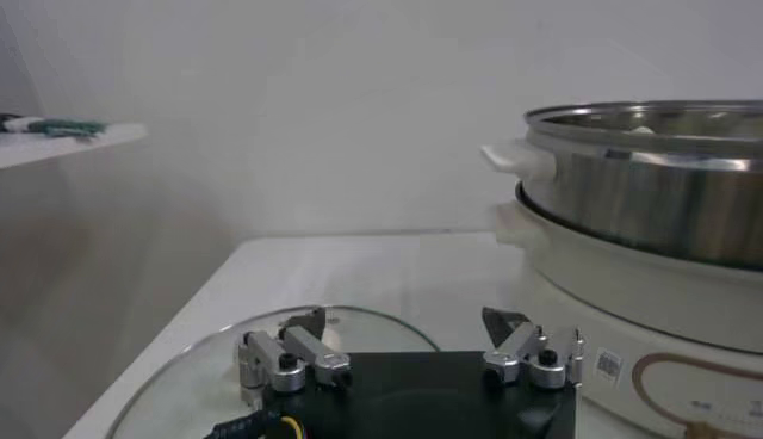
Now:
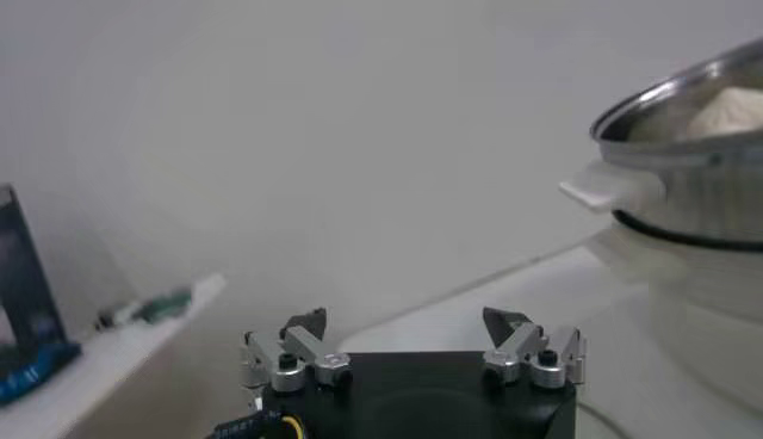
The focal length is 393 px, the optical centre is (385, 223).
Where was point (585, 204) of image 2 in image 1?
[492, 162]
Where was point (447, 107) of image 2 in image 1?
[423, 59]
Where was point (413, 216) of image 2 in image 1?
[353, 148]
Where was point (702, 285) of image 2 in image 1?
[553, 261]
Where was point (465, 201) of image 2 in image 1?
[406, 153]
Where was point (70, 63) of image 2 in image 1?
out of view
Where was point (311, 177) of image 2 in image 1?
[271, 70]
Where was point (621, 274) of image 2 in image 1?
[499, 235]
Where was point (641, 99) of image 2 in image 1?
[580, 110]
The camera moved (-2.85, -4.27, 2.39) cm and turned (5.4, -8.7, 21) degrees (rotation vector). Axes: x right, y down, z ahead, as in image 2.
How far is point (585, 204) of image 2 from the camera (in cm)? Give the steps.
Match in image 1: (492, 162)
Lens distortion: small
Without the rotation = (492, 162) rotated by (-5.4, 8.7, -21) degrees = (532, 150)
Disparity in y = 150 − 204 = -54 px
Pixels from centre = 150 − 223 = -73 px
Depth = (focal length × move down − pixels from centre × move ahead) / disparity = (393 × (-4.27) − (-73) × 2.39) / (-54) = (-1678.11 − (-174.47)) / (-54) = -1503.64 / (-54) = 27.8 cm
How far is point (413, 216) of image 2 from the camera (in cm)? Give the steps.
Match in image 1: (353, 148)
Lens distortion: small
Without the rotation = (353, 148) rotated by (-5.4, 8.7, -21) degrees = (394, 191)
Disparity in y = 191 − 216 = -25 px
Pixels from centre = 191 − 223 = -32 px
Depth = (focal length × move down − pixels from centre × move ahead) / disparity = (393 × (-4.27) − (-32) × 2.39) / (-25) = (-1678.11 − (-76.48)) / (-25) = -1601.63 / (-25) = 64.1 cm
